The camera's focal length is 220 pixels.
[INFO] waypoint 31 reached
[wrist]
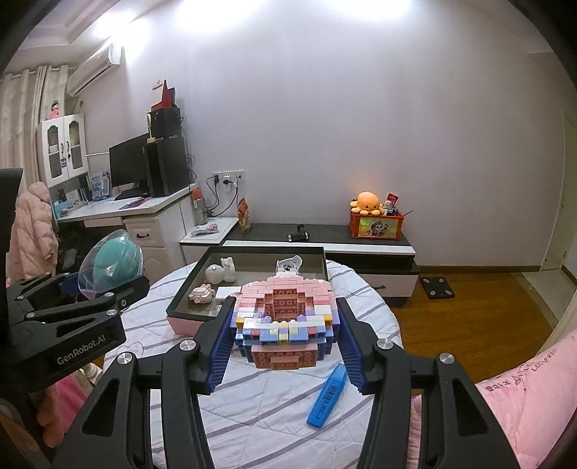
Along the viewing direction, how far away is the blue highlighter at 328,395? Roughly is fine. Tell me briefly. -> About 243 mm.
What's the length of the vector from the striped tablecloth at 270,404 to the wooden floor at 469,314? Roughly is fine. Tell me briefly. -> It's about 1635 mm.
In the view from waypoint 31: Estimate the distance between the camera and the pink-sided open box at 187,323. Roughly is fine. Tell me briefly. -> Somewhere near 337 mm.
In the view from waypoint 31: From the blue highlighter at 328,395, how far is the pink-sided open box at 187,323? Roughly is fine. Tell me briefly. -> 250 mm
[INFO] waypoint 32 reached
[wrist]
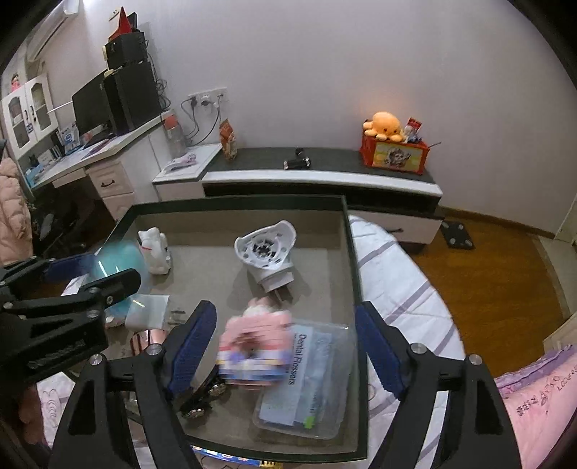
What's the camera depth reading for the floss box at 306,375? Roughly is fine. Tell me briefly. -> It's roughly 134 mm from the lens.
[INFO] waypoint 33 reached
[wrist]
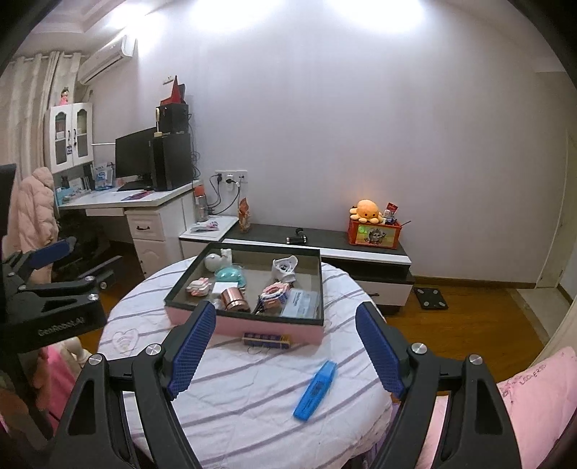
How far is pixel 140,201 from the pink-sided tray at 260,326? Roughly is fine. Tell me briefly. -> Close to 1185 mm.
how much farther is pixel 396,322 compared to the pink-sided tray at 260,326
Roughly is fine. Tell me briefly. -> Roughly 929 mm farther from the camera.
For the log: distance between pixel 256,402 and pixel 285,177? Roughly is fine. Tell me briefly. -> It's about 1399 mm.
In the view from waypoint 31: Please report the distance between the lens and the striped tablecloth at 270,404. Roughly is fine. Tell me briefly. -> Roughly 246 mm.
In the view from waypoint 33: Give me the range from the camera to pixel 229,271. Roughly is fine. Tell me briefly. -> Pixel 229,271 sits about 479 mm away.
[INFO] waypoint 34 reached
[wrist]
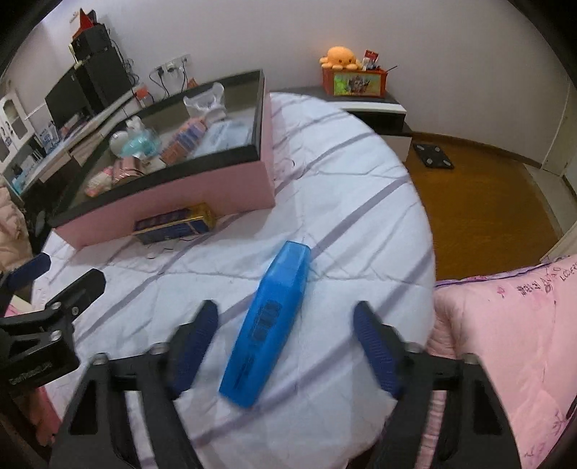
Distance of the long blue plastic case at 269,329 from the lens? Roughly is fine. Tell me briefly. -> Close to 113 mm.
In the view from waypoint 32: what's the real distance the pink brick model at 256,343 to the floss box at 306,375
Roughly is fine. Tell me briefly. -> roughly 42 mm
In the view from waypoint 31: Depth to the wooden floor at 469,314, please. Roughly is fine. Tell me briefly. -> It's about 1130 mm away.
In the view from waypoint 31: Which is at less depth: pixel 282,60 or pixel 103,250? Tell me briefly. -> I'd say pixel 103,250.
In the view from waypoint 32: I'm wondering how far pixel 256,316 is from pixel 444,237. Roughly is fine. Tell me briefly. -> ~1479 mm
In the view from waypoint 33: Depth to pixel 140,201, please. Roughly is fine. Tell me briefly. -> The depth is 1104 mm.
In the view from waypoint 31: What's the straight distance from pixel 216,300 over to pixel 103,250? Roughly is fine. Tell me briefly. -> I get 292 mm.
